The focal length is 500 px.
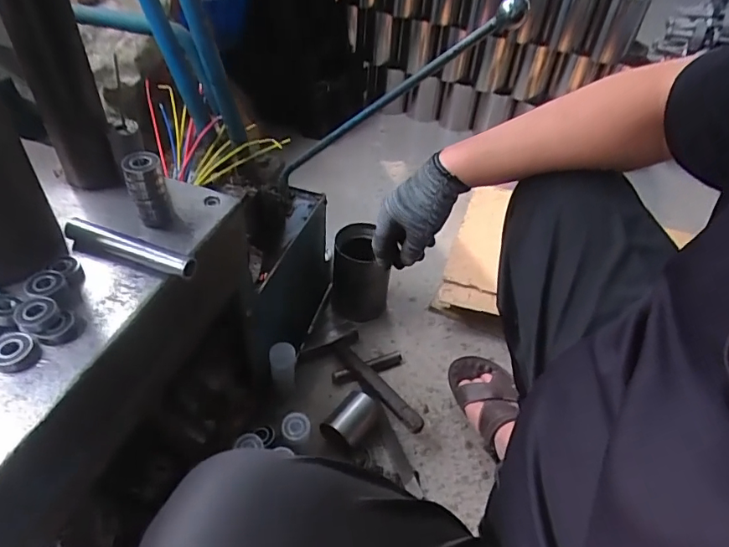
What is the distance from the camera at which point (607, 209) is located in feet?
1.749

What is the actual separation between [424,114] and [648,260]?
121.2 cm

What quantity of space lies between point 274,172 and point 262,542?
2.039 ft

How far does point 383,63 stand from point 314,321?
99.5cm

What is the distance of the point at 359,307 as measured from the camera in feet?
3.451

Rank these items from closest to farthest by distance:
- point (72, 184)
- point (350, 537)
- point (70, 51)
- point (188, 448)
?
1. point (350, 537)
2. point (70, 51)
3. point (72, 184)
4. point (188, 448)

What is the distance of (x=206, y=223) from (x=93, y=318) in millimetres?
167

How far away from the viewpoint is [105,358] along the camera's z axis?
447 millimetres

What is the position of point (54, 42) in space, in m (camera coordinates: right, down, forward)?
(-0.305, -0.228, 0.492)

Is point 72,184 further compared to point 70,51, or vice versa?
point 72,184

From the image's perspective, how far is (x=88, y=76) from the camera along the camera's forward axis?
1.754 feet

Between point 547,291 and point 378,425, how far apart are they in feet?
1.377

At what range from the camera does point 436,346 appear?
103.4cm

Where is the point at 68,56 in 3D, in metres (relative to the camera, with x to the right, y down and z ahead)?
(-0.299, -0.219, 0.504)

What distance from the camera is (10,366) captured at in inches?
16.58

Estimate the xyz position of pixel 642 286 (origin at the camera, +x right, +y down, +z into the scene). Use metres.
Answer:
(0.278, 0.013, 0.506)

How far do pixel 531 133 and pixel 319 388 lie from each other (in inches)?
23.35

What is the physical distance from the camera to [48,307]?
44.8cm

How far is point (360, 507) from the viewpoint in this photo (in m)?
0.325

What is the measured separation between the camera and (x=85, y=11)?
2.358 ft

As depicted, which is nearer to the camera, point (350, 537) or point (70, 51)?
point (350, 537)

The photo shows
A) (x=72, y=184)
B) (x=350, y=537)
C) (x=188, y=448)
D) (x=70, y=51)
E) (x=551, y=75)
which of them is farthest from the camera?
(x=551, y=75)

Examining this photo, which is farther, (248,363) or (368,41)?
(368,41)
